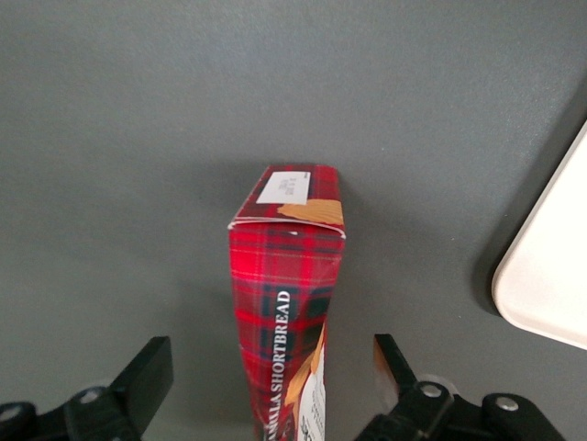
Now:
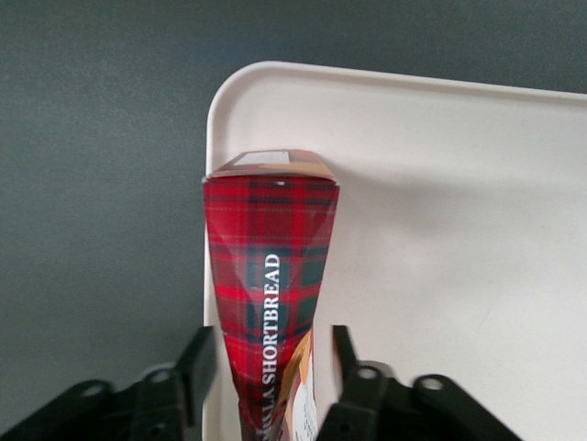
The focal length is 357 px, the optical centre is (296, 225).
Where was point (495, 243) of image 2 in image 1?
out of view
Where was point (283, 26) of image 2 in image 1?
out of view
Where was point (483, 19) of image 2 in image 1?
out of view
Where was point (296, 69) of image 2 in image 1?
out of view
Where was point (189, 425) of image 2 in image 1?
on the gripper
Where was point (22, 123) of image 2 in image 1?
out of view
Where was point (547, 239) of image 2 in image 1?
out of view
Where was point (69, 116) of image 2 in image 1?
out of view
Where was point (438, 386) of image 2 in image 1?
on the gripper
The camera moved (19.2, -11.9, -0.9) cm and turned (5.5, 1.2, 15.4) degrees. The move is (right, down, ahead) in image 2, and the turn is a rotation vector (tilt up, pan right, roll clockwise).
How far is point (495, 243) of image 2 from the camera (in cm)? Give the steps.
In image 1: out of view, so can't triangulate
Estimated depth ~ 22.5 cm
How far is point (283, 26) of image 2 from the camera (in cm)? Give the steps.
In image 1: out of view, so can't triangulate
Estimated depth ~ 18.8 cm
